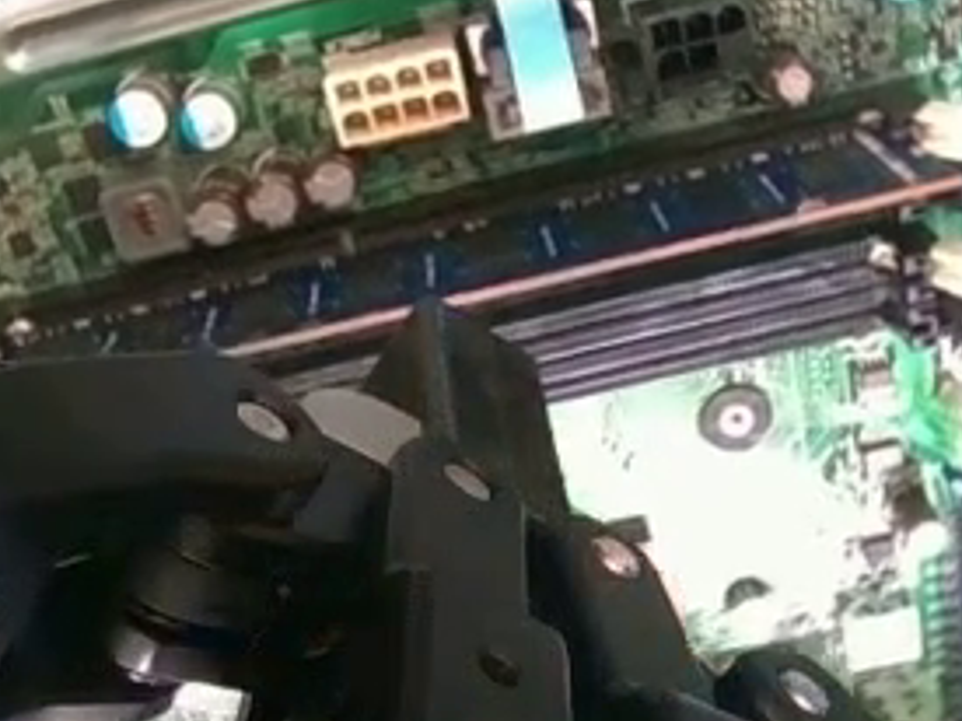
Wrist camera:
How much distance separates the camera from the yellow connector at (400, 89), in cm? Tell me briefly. Seen from the camera, the yellow connector at (400, 89) lies at a depth of 18.8 cm.
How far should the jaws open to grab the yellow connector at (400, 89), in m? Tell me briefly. The physical width of the yellow connector at (400, 89) comes out to 0.012 m.
